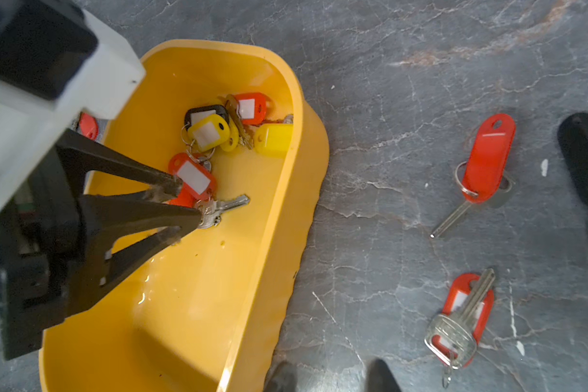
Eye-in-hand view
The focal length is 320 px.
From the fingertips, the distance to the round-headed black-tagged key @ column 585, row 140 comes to 17 cm.
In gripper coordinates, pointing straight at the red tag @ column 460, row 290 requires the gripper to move down.
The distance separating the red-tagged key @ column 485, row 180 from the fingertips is 12 cm.
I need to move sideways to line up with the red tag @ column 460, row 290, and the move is 7 cm right.
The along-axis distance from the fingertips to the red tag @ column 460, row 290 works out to 7 cm.
